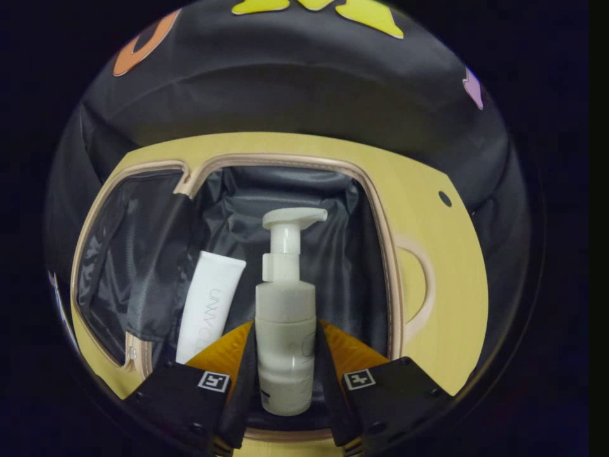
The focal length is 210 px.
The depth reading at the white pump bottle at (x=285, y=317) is 10.9 centimetres.
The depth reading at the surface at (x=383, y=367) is 6.8 centimetres.
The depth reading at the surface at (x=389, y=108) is 44.3 centimetres.
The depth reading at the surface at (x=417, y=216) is 33.0 centimetres.
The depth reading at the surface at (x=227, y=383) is 5.8 centimetres.
